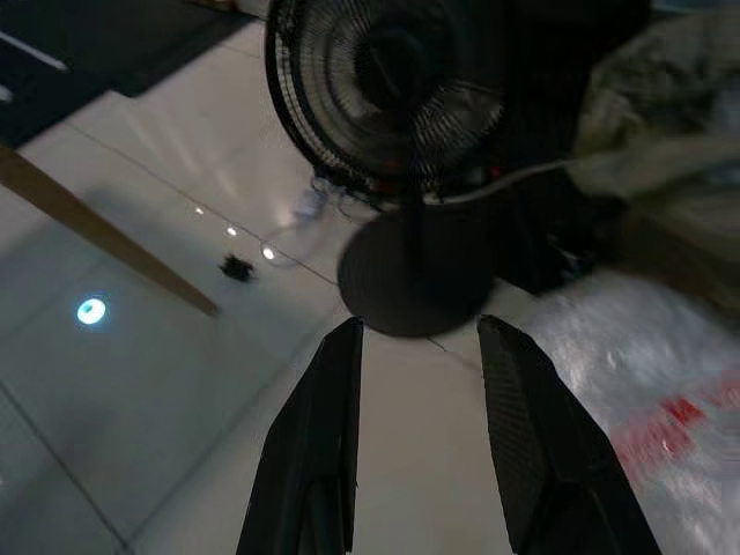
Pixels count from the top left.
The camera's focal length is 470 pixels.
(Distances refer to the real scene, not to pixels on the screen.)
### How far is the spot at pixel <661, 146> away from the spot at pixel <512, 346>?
53.9 cm

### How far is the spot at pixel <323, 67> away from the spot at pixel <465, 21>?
18.7 cm

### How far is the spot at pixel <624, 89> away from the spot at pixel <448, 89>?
22.3 cm

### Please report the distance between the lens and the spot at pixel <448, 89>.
57.8 cm

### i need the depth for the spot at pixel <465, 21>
54.3 cm

